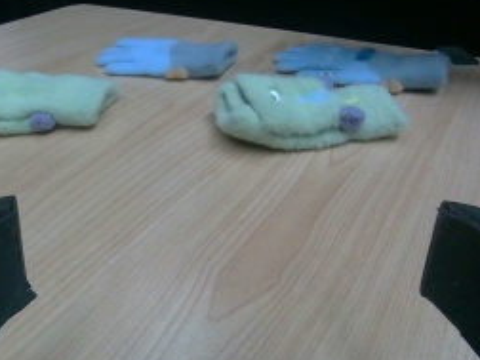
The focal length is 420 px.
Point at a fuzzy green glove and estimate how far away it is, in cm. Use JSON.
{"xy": [280, 111], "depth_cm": 24.3}
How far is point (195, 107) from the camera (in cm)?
30.5
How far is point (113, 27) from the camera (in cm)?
50.1
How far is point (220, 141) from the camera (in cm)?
26.4
